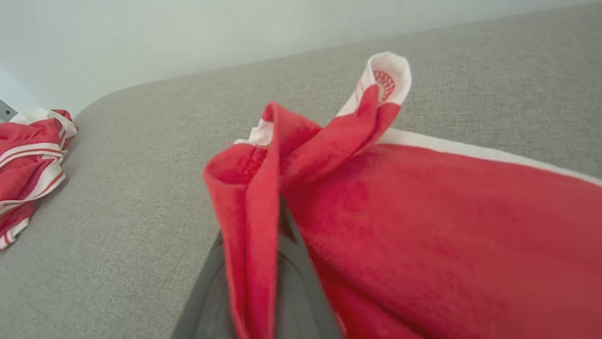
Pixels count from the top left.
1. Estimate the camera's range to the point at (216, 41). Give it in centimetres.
53.5 cm
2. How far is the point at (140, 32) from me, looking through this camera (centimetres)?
56.4 cm
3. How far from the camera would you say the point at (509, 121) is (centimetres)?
16.2 cm
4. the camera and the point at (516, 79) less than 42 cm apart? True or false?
true
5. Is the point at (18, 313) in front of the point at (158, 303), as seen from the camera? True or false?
false
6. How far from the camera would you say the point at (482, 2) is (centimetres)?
38.8 cm
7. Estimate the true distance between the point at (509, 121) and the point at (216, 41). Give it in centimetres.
49.5 cm
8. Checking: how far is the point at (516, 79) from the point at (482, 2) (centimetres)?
27.4 cm
